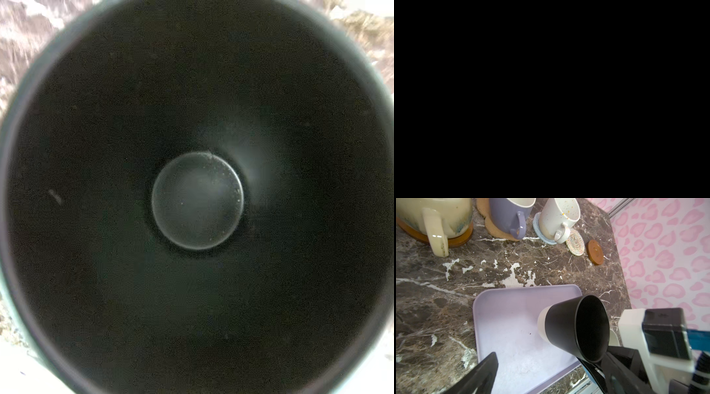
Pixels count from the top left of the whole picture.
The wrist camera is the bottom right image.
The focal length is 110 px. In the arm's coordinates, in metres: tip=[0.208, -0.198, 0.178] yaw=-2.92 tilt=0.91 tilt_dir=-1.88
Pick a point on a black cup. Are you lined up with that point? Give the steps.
Black cup: pixel (574, 327)
Where the gripper would land, going straight down: (503, 342)
Offset right in the image ≈ 0.047 m
Offset up in the image ≈ 0.025 m
Image right, in the arm's axes = (cos(yaw), sin(yaw)) = (cos(-2.92), sin(-2.92)) = (-0.976, -0.220)
Image up, in the arm's axes = (-sin(yaw), cos(yaw)) = (0.220, -0.976)
Move = offset right × image right + offset up × image up = 0.047 × (-0.976, -0.220) + 0.025 × (0.220, -0.976) = (-0.040, -0.035) m
Target = tip + move = (0.208, -0.198) + (-0.040, -0.035) = (0.168, -0.233) m
Distance to move = √((-0.040)² + (-0.035)²) = 0.053 m
Lined up (within 0.02 m)? 0.053 ≥ 0.02, so no
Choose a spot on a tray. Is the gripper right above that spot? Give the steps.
Tray: pixel (504, 306)
Where the gripper would land, going straight down: (503, 342)
Offset right in the image ≈ -0.004 m
Offset up in the image ≈ 0.069 m
Image right, in the arm's axes = (cos(yaw), sin(yaw)) = (cos(-2.92), sin(-2.92)) = (-0.976, -0.220)
Image up, in the arm's axes = (-sin(yaw), cos(yaw)) = (0.220, -0.976)
Move = offset right × image right + offset up × image up = -0.004 × (-0.976, -0.220) + 0.069 × (0.220, -0.976) = (0.019, -0.066) m
Target = tip + move = (0.208, -0.198) + (0.019, -0.066) = (0.227, -0.264) m
Distance to move = √(0.019² + (-0.066)²) = 0.069 m
Lined up (within 0.02 m)? 0.069 ≥ 0.02, so no
